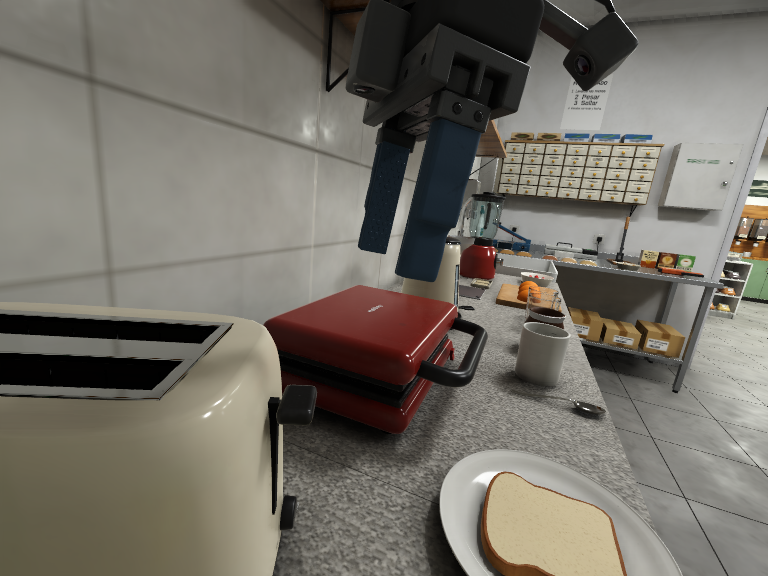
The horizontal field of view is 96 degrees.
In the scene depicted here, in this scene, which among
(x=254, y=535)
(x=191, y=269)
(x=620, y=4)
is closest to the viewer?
(x=254, y=535)

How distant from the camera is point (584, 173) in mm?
2799

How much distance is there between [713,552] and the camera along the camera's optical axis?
1248mm

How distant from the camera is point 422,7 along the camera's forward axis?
0.155 meters

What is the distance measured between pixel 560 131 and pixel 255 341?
11.335 ft

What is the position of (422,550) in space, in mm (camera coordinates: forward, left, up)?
(300, -34, -229)

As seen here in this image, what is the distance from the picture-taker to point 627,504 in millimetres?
345

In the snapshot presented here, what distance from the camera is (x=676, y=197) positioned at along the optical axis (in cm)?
262.5

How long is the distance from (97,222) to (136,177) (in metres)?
0.068

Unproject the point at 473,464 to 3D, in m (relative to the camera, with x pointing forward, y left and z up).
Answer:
(0.385, -0.100, -0.197)

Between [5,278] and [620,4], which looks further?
[620,4]

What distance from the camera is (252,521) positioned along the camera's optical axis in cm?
19.2

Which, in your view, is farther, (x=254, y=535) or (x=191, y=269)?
(x=191, y=269)

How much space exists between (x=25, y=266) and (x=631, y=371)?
134.92 inches

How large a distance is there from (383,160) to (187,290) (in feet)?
1.280

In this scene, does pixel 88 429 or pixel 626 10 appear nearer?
pixel 88 429

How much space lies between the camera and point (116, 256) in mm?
397

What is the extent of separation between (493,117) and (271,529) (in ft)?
0.961

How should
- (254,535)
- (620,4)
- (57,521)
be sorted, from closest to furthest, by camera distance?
(57,521), (254,535), (620,4)

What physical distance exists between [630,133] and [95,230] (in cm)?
353.7

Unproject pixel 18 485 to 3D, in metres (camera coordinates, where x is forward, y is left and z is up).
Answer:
(0.134, 0.142, -0.077)

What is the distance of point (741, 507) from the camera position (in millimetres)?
1470

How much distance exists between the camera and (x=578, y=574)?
273 mm
